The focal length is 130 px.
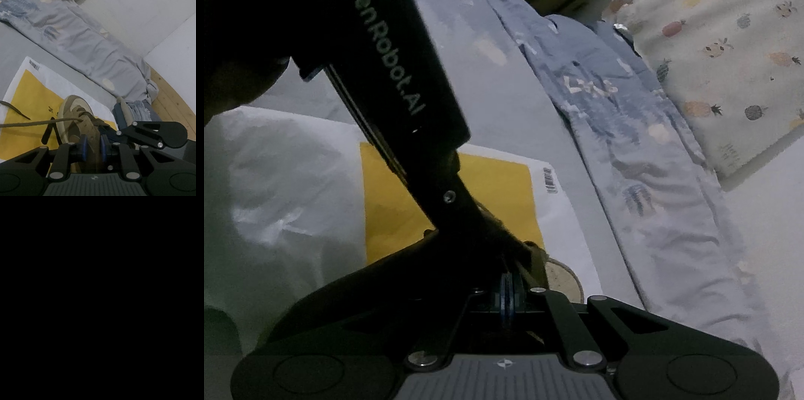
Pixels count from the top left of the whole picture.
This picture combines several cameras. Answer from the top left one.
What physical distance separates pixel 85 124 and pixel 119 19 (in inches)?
52.05

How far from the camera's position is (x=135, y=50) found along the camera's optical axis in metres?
1.472

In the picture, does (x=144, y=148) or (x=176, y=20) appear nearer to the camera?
(x=144, y=148)

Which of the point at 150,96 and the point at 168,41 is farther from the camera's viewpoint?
the point at 168,41

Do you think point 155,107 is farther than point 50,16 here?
Yes

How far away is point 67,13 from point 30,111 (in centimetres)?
71.8

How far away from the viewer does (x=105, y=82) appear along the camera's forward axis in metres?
0.786

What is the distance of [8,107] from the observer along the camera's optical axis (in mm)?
159

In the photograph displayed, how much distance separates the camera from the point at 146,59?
1518 millimetres

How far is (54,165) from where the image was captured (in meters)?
0.064

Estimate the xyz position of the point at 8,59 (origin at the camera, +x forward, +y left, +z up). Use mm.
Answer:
(248, 212, 97)

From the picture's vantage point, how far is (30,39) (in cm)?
40.8

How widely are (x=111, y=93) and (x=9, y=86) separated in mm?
640

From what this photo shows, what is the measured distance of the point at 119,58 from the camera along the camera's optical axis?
0.937 metres

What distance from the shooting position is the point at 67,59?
565 millimetres

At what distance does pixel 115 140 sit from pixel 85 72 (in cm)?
49.0

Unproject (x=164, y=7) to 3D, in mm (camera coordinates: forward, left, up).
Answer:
(1135, -804, 1112)
